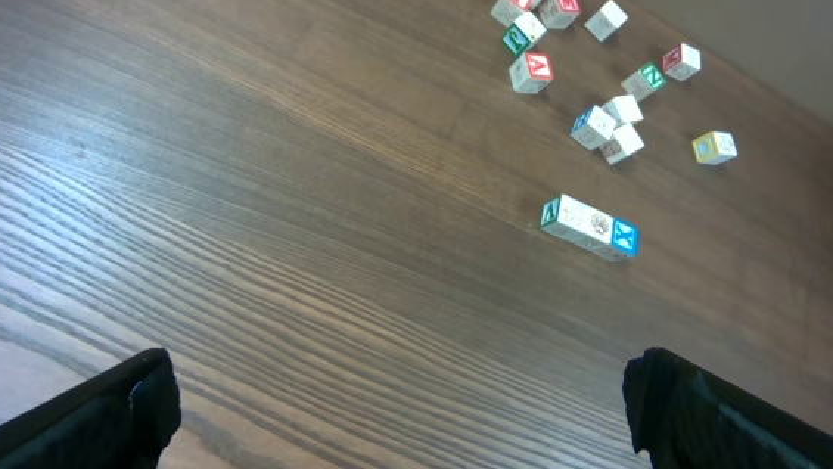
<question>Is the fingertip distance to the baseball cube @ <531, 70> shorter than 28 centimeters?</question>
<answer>no</answer>
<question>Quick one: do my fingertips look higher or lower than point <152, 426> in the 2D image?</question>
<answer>higher</answer>
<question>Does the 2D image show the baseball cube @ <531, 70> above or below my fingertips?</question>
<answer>above</answer>
